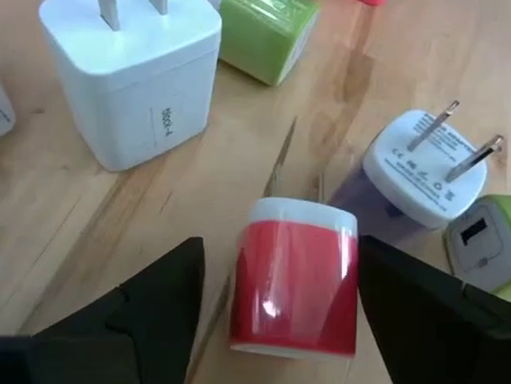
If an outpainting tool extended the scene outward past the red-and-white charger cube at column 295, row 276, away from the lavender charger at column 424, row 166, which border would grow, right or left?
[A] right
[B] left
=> B
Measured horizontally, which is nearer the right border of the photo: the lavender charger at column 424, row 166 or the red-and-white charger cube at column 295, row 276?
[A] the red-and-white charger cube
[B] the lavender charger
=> B
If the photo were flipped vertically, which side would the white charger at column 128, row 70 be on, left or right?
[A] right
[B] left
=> B
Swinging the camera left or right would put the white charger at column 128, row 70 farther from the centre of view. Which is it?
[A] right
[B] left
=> A
